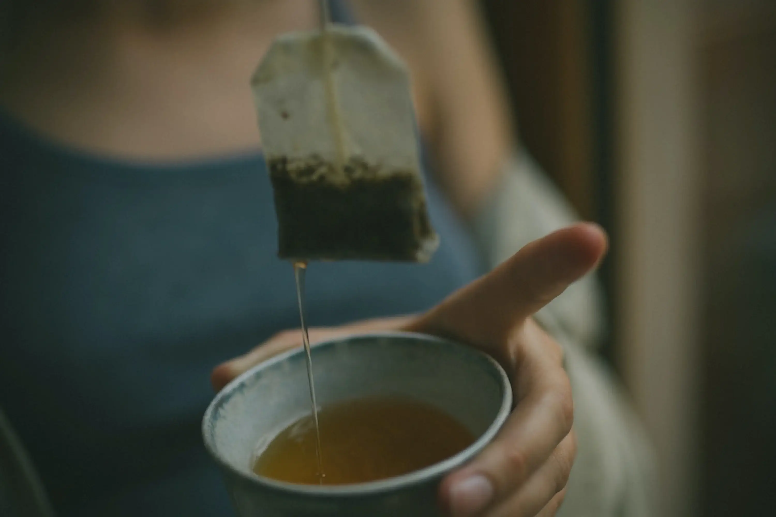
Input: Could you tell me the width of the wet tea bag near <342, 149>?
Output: Approximately 4.0 centimetres
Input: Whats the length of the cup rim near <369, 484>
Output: Approximately 7.9 centimetres
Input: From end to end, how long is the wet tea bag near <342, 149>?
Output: Approximately 6.2 centimetres
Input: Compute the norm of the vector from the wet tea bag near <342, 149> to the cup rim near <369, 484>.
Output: Approximately 8.8 centimetres
